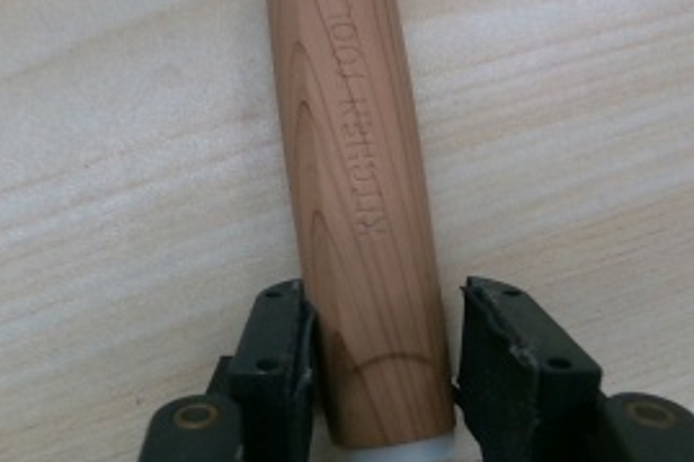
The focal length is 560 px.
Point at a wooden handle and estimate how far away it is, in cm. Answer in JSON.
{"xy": [336, 40], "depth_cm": 8.8}
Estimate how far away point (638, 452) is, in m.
0.06
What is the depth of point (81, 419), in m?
0.11
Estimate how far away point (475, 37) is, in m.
0.12
